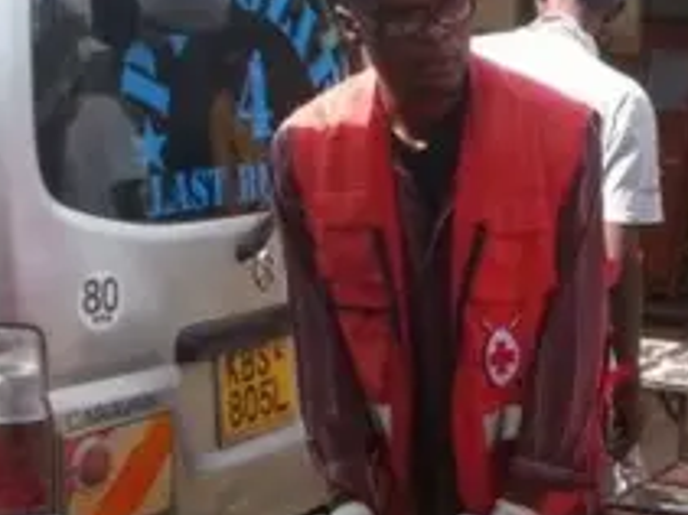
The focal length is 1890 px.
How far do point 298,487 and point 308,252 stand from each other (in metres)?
1.50

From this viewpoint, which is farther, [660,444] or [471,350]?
[660,444]

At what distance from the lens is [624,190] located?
4187 mm

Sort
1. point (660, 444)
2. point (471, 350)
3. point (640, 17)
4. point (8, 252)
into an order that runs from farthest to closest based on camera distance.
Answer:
point (640, 17)
point (660, 444)
point (8, 252)
point (471, 350)

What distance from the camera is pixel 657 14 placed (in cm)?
993

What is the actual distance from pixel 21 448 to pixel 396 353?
1014 mm

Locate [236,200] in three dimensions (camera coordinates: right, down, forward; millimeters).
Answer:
(-228, -121, 4030)

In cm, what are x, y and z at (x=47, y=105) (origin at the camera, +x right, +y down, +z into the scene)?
(-55, -28, 357)

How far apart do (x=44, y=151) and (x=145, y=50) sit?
0.39 meters

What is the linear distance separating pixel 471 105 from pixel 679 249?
724cm

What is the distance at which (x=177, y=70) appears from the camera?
154 inches

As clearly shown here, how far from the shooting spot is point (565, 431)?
266 cm

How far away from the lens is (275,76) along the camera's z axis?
423cm

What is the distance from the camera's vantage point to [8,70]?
3.50 metres

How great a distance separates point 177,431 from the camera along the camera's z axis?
12.4 feet

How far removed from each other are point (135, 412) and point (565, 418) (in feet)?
4.01

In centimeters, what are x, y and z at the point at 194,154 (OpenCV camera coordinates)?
(-31, -21, 394)

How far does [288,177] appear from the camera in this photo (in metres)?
2.76

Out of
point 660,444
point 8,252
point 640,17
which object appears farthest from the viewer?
point 640,17

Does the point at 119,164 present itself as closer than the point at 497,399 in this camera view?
No

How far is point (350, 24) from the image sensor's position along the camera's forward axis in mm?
2822

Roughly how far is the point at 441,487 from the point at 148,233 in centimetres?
115
